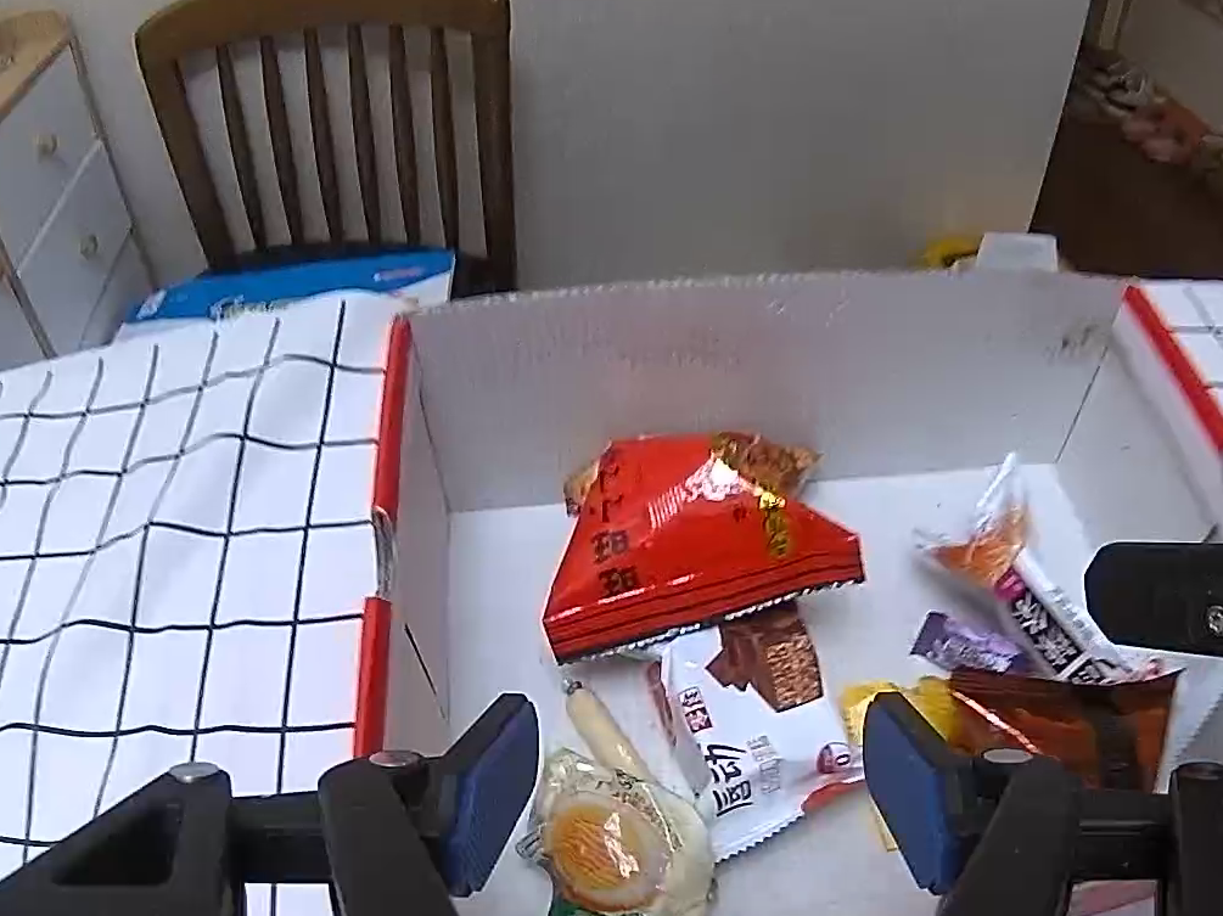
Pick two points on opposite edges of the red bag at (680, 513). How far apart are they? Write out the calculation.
Actual span ≈ 6.3 cm
Opposite edges: (658, 437), (712, 622)
Span in pixels = √((712 - 658)² + (622 - 437)²) = 193 px
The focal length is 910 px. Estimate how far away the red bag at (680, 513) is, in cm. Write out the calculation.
Depth = focal length · actual span / span in pixels = 910 · 6.3 / 193 = 29.7 cm
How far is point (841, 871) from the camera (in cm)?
27.1
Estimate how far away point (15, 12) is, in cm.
69.6
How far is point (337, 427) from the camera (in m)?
0.387
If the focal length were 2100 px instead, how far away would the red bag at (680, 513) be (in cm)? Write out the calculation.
Depth = focal length · actual span / span in pixels = 2100 · 6.3 / 193 = 68.5 cm
